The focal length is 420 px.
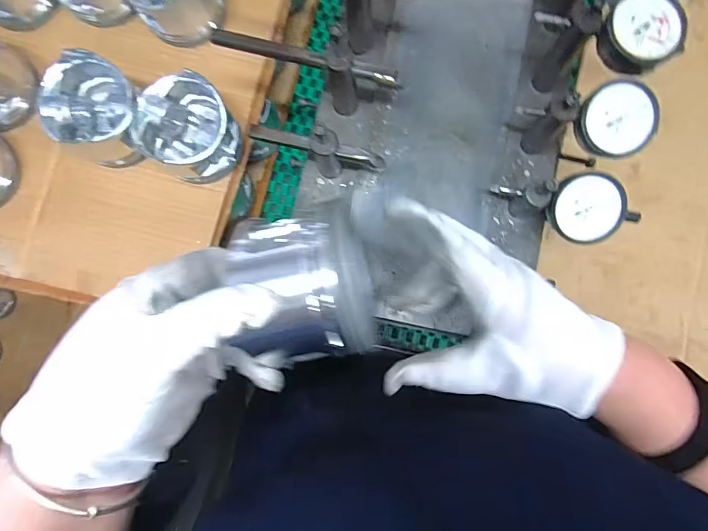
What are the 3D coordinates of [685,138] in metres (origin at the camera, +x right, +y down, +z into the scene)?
(0.435, -0.166, 0.524)

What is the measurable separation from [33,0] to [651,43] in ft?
1.915

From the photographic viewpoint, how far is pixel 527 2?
0.380m

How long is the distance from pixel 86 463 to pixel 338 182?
10.58 inches

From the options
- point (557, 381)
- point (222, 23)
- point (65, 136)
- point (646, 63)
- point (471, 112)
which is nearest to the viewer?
point (557, 381)

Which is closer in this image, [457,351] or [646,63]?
[457,351]

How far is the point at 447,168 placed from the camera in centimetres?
36.5

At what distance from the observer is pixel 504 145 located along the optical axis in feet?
1.205

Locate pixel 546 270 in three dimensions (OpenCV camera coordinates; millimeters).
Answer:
(237, 6, 499)

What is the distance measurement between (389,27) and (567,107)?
184 mm

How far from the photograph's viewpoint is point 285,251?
201 mm

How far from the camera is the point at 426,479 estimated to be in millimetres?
233

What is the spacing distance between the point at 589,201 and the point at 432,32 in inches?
8.30

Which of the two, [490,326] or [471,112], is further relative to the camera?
[471,112]

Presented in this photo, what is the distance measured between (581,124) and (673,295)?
0.324 metres

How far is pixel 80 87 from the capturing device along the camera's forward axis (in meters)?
0.436

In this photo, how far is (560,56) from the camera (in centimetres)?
32.9

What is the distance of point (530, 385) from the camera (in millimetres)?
223

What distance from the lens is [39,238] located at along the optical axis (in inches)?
17.99

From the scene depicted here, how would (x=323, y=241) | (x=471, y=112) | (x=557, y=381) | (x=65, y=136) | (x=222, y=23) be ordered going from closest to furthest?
1. (x=323, y=241)
2. (x=557, y=381)
3. (x=471, y=112)
4. (x=65, y=136)
5. (x=222, y=23)

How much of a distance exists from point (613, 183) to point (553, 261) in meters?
0.213

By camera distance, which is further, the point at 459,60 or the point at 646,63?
the point at 459,60

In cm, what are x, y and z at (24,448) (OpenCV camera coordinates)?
(-13.7, 7.7, 18.3)
